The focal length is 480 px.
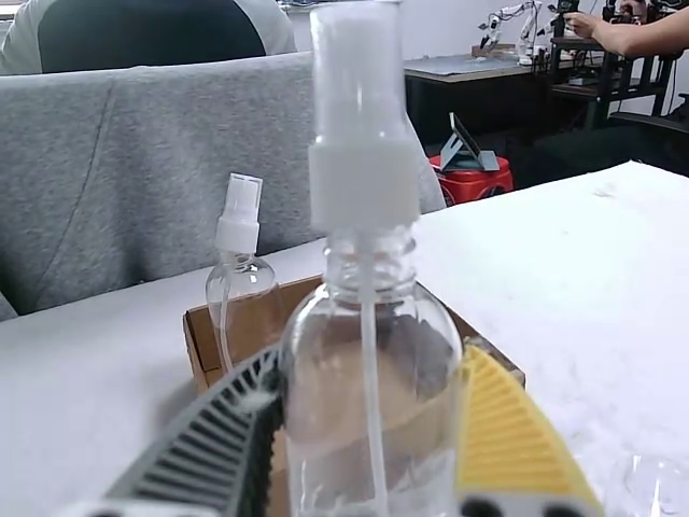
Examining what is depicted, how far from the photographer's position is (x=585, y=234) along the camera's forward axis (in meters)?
0.551

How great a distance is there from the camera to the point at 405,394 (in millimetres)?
107

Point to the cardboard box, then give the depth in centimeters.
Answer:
(202, 337), 36.9 centimeters

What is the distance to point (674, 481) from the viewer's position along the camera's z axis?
0.276 metres

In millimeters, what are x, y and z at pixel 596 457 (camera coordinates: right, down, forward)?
(154, 120, 299)

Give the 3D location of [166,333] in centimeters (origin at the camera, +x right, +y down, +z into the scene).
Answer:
(-15.4, 6.2, 42.0)

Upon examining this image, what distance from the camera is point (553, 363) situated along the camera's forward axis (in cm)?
37.9

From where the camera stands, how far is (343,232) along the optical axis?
3.80 inches

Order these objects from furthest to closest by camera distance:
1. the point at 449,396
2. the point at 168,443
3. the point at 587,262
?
the point at 587,262, the point at 449,396, the point at 168,443

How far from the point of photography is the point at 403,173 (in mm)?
94

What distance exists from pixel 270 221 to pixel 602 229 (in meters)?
0.375

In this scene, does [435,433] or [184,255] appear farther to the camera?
[184,255]

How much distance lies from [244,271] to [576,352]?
0.882 ft

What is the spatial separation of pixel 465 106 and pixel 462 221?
7.341ft

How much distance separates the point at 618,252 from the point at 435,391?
480 mm

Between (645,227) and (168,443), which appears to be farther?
(645,227)

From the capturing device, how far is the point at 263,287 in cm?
29.7

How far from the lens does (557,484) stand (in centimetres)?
8.1

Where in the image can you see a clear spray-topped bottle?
(366, 312)
